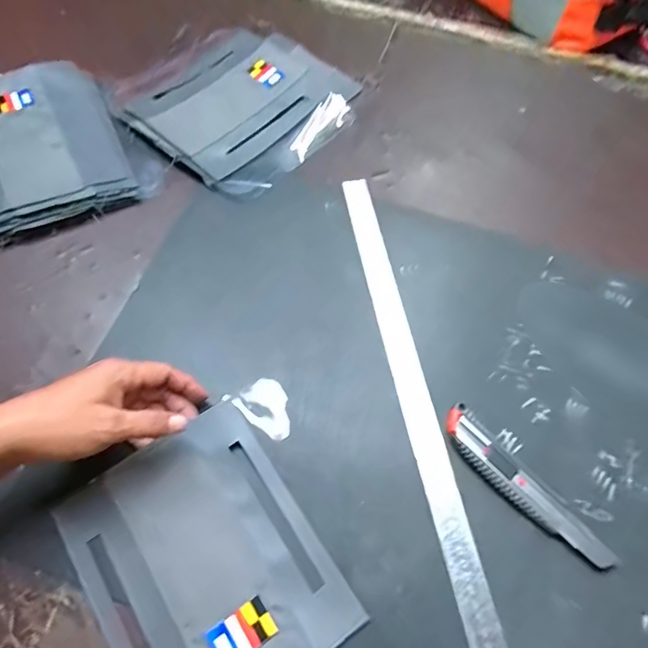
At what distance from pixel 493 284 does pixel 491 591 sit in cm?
30.2

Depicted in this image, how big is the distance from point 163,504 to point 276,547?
4.07 inches

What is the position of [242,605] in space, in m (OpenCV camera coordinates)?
(-0.065, 0.225, 0.374)

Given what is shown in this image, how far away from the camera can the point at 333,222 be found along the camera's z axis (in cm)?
55.8

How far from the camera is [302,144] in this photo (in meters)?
0.605

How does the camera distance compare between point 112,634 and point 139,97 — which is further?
point 139,97

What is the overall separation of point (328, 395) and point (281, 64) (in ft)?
1.538

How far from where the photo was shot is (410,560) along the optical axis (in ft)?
1.269

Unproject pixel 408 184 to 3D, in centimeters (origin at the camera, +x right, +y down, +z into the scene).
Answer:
(10.8, -17.8, 59.9)

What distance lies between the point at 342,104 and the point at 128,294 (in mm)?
374

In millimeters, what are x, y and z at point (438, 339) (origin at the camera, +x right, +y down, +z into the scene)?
(120, 16, 489)

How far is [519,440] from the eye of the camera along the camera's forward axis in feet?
1.451

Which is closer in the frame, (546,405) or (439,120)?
(546,405)

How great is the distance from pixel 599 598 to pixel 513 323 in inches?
10.00

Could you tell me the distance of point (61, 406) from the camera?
1.141ft

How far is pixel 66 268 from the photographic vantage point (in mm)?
513

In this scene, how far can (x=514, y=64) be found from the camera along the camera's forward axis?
25.53 inches

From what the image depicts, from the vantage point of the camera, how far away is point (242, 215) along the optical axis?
0.551 metres

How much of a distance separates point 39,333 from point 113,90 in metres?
0.342

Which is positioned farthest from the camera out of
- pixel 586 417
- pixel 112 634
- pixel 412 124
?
pixel 412 124

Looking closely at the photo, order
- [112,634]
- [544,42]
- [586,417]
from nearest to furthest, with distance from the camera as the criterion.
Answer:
1. [112,634]
2. [586,417]
3. [544,42]

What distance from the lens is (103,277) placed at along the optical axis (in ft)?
1.663

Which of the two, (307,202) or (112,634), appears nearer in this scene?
(112,634)
